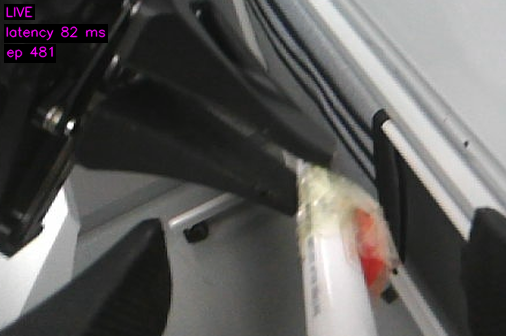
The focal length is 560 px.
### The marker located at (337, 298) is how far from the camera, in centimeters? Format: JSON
{"result_cm": 12}

